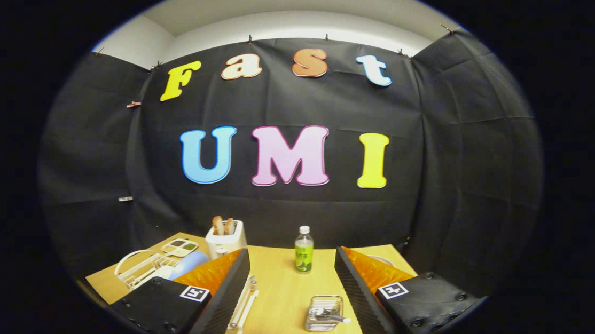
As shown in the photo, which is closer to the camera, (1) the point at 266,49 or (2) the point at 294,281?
(2) the point at 294,281

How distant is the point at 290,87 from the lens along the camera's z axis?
81.9 cm

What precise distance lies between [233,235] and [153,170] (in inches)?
29.55

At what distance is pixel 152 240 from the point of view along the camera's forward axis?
0.765m

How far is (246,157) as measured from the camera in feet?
2.644

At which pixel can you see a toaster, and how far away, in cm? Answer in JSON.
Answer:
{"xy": [226, 237], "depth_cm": 50.6}

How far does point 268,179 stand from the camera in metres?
0.807

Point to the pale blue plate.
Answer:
[188, 263]

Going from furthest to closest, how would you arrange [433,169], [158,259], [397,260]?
[433,169]
[397,260]
[158,259]

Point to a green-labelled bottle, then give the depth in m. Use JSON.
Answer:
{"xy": [304, 251], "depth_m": 0.503}

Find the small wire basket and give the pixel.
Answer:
(322, 309)

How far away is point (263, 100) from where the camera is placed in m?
0.814

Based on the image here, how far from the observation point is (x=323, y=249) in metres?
0.727

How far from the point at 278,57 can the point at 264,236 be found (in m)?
1.137

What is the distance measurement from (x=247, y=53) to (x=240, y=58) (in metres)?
0.066

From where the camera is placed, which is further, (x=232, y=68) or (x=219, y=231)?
(x=232, y=68)

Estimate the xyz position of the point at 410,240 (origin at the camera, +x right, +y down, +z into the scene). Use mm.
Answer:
(730, 516, 844)

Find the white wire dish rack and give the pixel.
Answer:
(142, 268)

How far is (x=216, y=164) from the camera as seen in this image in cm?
80.3

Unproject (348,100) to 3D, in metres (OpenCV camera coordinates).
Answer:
(0.265, -0.405, 0.826)

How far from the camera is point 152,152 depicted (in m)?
0.796

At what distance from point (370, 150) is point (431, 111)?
53.1 centimetres
